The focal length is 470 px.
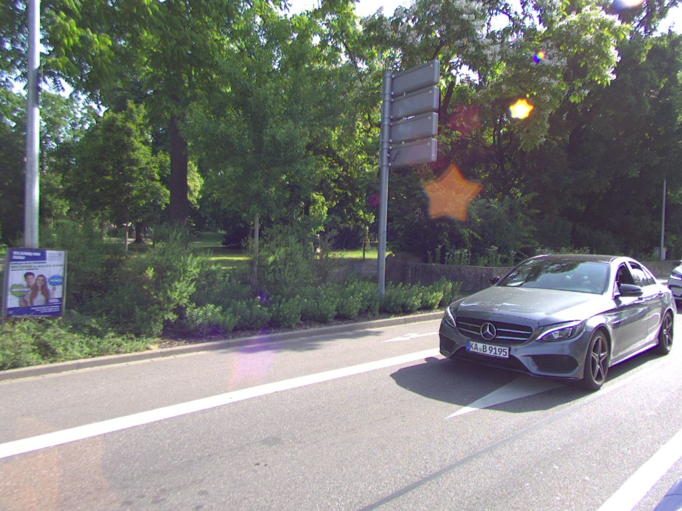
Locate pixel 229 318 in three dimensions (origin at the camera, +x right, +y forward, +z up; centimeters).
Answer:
(-174, 730, -95)

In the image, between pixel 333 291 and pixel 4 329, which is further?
pixel 333 291

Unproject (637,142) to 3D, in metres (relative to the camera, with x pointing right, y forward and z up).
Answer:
(12.83, 21.05, 4.71)

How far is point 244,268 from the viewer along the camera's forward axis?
27.7ft

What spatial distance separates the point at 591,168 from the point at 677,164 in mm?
5273

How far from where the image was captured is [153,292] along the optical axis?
659 centimetres

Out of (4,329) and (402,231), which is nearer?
(4,329)

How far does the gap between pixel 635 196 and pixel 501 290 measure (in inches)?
963

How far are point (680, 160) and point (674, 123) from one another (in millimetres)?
5057

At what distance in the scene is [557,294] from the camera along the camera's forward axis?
5.81 m

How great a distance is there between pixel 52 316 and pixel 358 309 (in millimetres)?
5224

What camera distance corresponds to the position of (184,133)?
896 centimetres

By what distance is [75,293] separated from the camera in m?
8.56

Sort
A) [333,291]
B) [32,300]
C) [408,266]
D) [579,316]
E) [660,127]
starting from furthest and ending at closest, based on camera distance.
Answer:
[660,127] → [408,266] → [333,291] → [32,300] → [579,316]

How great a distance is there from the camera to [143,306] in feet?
23.8

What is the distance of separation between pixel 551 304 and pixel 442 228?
9.97m

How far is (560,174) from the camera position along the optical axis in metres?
19.5

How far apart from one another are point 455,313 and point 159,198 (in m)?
24.6

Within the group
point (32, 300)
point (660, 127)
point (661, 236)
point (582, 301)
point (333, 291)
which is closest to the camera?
point (582, 301)

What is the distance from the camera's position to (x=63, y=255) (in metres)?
6.17

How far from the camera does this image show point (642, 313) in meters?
6.12

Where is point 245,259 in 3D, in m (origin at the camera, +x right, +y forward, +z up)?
(-1.70, 8.31, -0.07)

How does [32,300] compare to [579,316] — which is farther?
[32,300]
